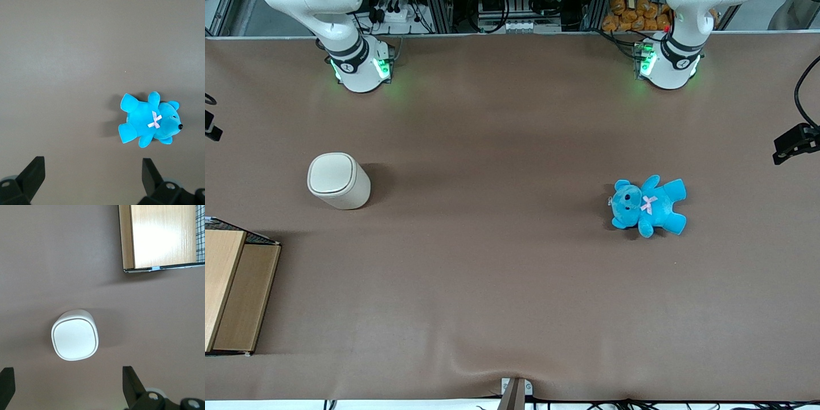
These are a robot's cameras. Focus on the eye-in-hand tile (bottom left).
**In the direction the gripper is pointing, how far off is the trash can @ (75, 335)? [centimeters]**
approx. 36.4 cm

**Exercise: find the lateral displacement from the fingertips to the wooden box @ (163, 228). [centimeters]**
right: 21.4 cm

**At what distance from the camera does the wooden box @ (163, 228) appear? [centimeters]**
approx. 45.5 cm

